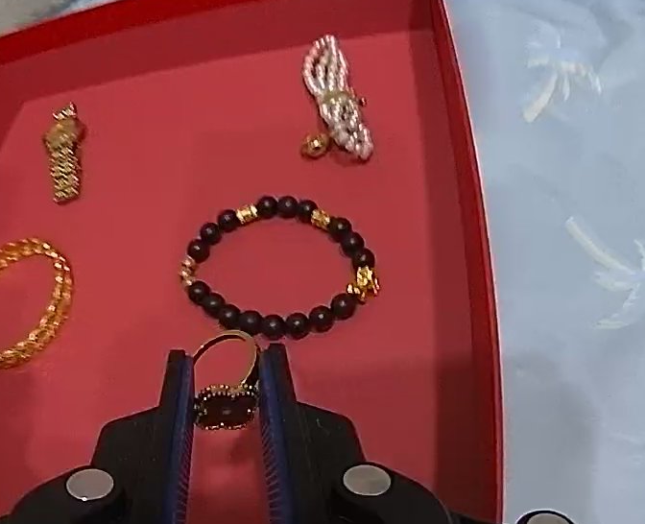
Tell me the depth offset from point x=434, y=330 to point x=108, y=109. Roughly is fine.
Approximately 96 mm
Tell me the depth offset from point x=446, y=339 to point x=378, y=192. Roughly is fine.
Approximately 36 mm
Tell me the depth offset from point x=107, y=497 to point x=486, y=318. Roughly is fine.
Approximately 68 mm
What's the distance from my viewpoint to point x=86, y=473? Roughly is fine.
Approximately 77 mm
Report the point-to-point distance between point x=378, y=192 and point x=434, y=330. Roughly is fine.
Approximately 59 mm
